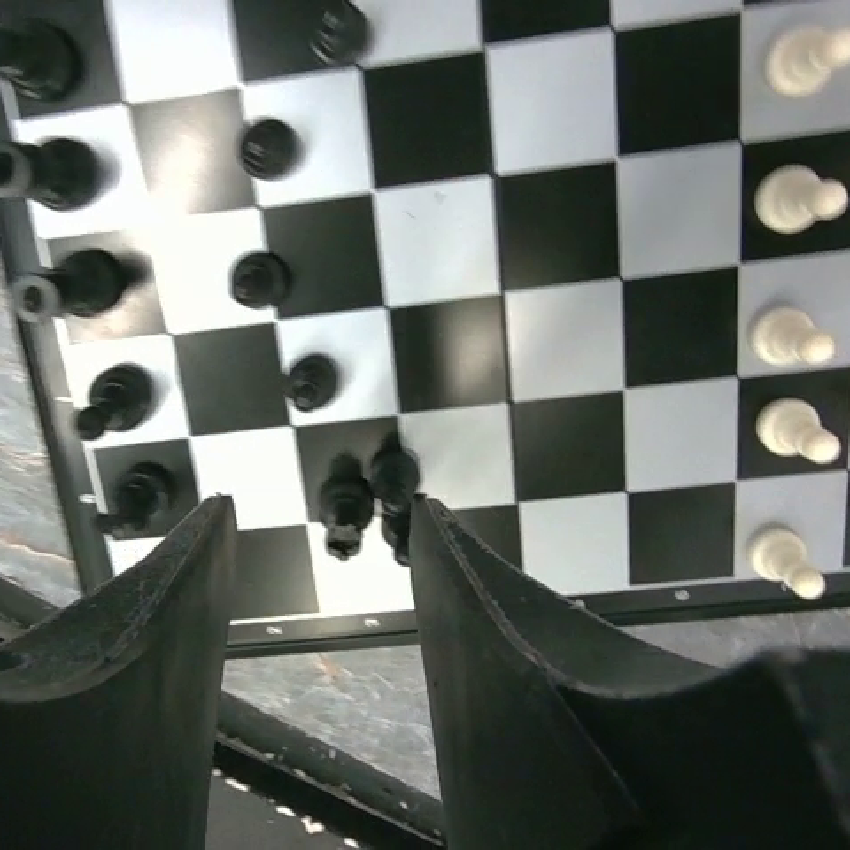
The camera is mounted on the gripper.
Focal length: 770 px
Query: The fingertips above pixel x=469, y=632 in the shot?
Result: Yes.
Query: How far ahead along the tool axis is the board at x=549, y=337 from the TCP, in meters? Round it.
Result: The board at x=549, y=337: 0.07 m.
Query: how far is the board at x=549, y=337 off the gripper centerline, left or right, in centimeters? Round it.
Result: 6 cm to the right, more or less.
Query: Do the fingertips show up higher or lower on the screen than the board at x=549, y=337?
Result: In the photo, the fingertips appear lower than the board at x=549, y=337.
